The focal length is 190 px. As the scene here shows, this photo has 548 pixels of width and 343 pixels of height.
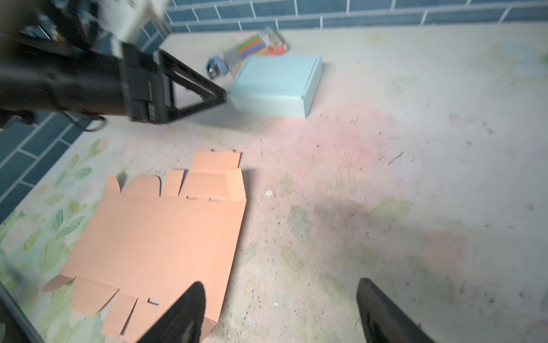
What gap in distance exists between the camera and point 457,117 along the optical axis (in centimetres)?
28.0

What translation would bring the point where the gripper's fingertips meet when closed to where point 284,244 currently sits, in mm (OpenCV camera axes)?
(9, 31, 164)

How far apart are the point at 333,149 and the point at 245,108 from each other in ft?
0.625

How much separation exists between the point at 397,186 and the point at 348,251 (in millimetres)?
104

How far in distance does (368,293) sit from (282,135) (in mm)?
286

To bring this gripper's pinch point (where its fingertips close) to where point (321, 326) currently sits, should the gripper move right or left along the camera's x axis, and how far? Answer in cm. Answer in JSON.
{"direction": "right", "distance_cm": 4.8}

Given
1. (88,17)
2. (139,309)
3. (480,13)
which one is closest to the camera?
(88,17)

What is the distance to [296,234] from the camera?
0.261 meters

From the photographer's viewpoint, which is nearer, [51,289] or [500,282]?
[500,282]

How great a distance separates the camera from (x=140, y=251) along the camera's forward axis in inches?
12.13

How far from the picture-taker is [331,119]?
0.331 metres

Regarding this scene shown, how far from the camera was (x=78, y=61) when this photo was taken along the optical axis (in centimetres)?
17.4

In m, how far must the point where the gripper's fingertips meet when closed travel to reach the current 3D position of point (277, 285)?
0.162

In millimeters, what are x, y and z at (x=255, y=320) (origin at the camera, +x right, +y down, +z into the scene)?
(-28, 156, 229)

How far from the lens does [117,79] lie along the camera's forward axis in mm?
187

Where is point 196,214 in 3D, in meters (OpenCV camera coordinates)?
(-0.133, 0.054, 0.313)

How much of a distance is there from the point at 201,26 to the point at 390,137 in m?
0.688

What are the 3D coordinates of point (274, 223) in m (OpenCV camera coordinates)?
(-0.006, 0.058, 0.275)

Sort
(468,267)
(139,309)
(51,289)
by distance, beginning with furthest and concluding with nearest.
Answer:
(51,289), (139,309), (468,267)

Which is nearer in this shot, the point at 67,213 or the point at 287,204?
the point at 287,204

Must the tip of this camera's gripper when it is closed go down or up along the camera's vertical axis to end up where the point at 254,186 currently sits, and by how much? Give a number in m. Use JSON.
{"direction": "up", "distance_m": 0.039}

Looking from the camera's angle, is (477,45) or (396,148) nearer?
(396,148)

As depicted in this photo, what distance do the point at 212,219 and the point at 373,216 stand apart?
23.0 centimetres

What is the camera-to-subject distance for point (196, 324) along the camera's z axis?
0.083m

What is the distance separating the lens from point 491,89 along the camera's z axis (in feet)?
0.940

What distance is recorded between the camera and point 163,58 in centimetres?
19.3

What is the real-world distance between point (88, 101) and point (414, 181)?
37.5 centimetres
